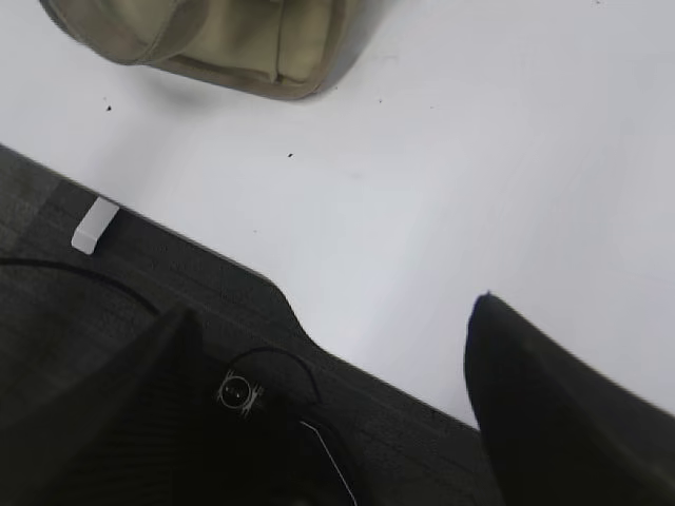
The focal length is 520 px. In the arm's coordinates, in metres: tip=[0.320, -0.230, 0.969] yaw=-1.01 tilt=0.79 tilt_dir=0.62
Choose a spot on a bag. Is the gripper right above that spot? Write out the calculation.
Bag: at (210, 43)
Where the gripper would land: (353, 421)
Gap right in the picture ~ -0.084 m
Gap up in the picture ~ 0.214 m
Picture right, in the arm's axes = (cos(yaw), sin(yaw)) = (cos(-1.01), sin(-1.01)) = (0.532, -0.847)
Picture up, in the arm's axes = (-sin(yaw), cos(yaw)) = (0.847, 0.532)
Move = gap right * picture right + gap up * picture up = -0.084 * (0.532, -0.847) + 0.214 * (0.847, 0.532) = (0.137, 0.185) m
Goal = tip + move = (0.320, -0.230) + (0.137, 0.185) = (0.457, -0.045) m
Distance to move = sqrt(0.137**2 + 0.185**2) = 0.230 m
Lined up (within 0.02 m)? 0.230 >= 0.02, so no
